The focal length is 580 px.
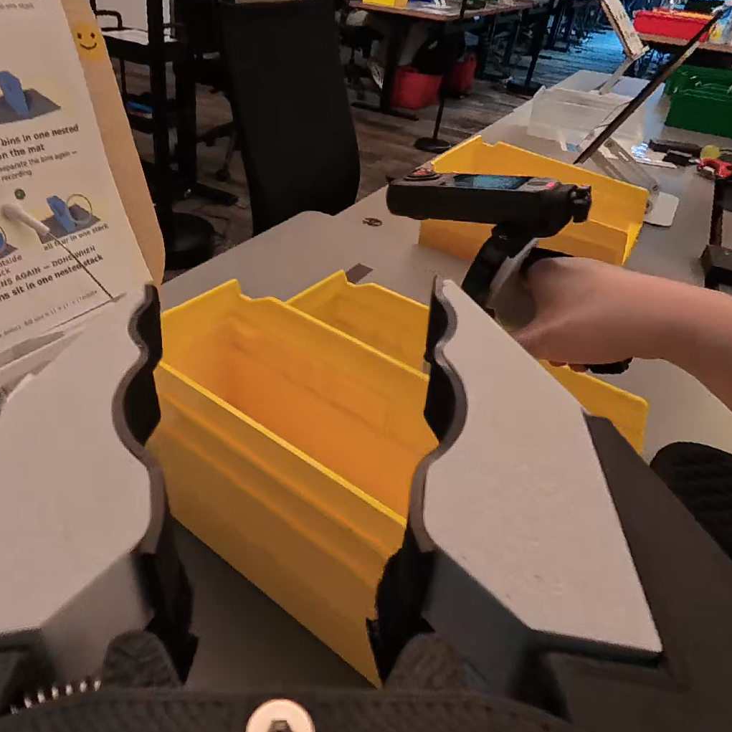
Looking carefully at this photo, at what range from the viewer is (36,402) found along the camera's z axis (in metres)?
0.089

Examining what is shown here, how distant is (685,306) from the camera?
1.147 feet

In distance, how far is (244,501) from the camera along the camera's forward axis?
334 mm

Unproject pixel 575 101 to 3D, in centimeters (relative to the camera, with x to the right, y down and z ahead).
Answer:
(57.9, -75.2, 167.5)

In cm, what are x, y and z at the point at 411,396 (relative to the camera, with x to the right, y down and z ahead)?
(2.6, 1.8, 37.1)

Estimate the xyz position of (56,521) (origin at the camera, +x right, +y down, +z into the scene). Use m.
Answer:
(-0.040, 0.020, 0.071)

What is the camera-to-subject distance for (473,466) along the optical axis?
8.5 cm

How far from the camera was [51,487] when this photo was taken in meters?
0.075

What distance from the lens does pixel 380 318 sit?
555 mm

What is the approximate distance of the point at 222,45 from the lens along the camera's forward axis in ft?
2.880

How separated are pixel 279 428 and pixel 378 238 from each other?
0.514 meters

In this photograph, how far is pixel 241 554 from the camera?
374 millimetres

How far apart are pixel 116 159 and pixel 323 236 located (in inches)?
19.23

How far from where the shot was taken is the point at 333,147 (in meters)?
1.242
